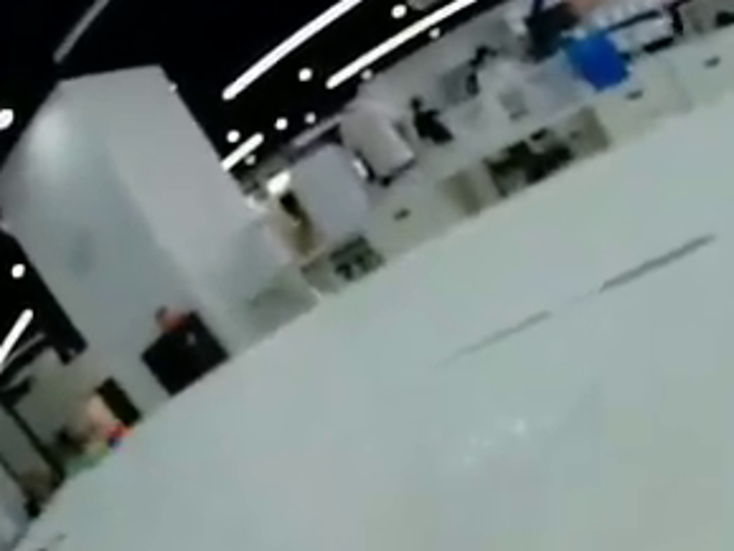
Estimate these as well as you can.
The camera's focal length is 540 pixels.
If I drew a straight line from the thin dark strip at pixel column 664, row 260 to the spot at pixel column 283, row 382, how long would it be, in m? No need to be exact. 0.6
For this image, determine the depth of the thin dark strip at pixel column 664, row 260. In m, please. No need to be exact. 0.4
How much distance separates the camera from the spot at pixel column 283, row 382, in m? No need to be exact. 0.8
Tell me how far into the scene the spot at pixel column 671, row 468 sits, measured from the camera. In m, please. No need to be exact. 0.2
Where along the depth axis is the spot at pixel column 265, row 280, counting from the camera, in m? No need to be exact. 2.7
